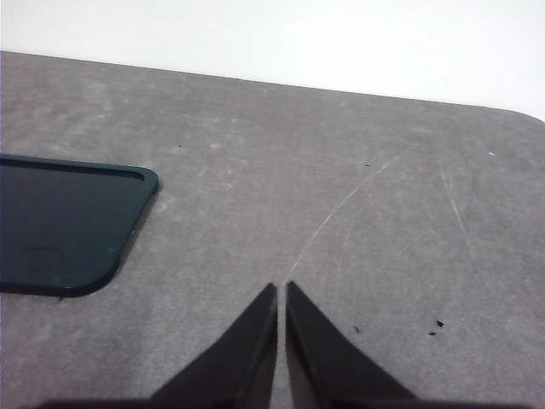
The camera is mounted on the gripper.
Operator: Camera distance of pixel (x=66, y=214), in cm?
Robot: About 31.5 centimeters from the camera.
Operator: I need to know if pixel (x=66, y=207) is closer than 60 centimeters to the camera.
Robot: Yes
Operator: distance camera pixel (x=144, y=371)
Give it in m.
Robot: Around 0.215 meters.
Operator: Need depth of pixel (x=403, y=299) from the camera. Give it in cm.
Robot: Somewhere near 28.6 centimeters.
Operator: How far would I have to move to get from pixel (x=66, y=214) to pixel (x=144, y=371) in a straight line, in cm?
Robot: Roughly 16.3 centimeters in a straight line.
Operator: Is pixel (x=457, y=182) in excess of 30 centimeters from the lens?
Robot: Yes
